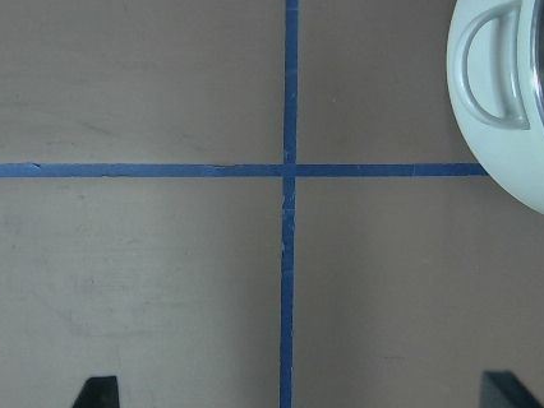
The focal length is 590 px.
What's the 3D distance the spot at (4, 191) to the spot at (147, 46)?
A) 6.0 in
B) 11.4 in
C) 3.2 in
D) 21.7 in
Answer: A
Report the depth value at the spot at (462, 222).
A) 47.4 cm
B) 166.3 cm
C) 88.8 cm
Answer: A
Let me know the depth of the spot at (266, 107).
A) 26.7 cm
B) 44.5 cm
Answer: B
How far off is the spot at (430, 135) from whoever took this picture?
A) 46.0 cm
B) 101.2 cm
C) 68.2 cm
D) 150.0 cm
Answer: A
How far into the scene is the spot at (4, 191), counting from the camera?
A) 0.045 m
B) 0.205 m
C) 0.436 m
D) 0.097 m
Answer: C
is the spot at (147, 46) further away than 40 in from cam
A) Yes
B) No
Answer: B
